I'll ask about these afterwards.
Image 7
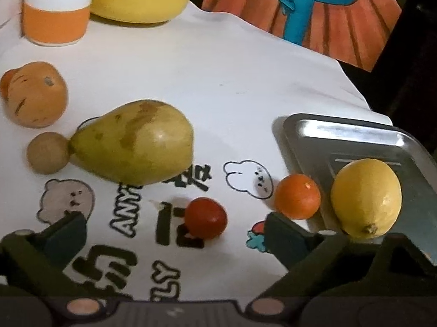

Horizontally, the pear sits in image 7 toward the left.
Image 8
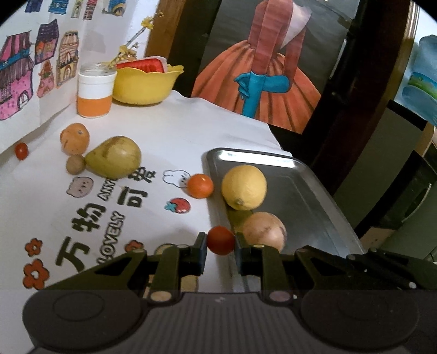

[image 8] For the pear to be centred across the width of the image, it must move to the right.
